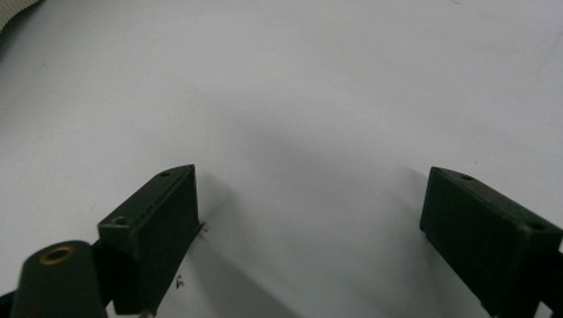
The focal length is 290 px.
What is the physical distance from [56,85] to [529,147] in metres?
0.187

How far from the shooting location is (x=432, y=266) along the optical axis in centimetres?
8.3

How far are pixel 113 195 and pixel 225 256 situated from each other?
0.143 ft

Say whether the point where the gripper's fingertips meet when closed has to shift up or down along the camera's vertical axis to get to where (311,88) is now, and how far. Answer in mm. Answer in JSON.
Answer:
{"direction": "up", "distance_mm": 36}

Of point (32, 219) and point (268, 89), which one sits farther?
point (268, 89)

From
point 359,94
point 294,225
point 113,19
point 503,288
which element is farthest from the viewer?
point 113,19

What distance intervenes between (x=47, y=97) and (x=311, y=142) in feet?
0.361

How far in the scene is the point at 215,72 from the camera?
127mm

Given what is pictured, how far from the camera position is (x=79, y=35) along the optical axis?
0.141 m

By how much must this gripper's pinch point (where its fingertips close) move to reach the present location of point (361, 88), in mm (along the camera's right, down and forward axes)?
(24, -36, 7)

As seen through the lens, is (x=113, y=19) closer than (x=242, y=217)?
No

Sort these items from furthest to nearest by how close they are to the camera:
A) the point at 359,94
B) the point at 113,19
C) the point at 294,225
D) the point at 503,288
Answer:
the point at 113,19
the point at 359,94
the point at 294,225
the point at 503,288

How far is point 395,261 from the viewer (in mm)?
84

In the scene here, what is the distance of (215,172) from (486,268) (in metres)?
0.079

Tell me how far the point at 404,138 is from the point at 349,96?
0.091ft

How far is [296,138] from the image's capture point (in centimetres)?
10.4

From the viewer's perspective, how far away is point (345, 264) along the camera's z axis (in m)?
0.084

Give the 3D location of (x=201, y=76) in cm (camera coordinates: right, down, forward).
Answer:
(-3.5, -3.6, 12.6)

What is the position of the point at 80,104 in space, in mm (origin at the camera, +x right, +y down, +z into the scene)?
(-81, -22, 116)

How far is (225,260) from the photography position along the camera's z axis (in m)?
0.085

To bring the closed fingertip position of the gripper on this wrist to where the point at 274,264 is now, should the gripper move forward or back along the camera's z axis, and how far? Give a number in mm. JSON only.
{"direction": "back", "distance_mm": 28}

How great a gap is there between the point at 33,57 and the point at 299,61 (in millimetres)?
123

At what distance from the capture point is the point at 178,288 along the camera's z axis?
0.082 meters

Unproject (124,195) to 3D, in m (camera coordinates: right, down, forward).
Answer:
(-0.052, 0.012, 0.095)

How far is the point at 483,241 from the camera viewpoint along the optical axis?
6.5 centimetres

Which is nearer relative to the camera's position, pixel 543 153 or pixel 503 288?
pixel 503 288

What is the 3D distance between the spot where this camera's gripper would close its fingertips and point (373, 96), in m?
0.043
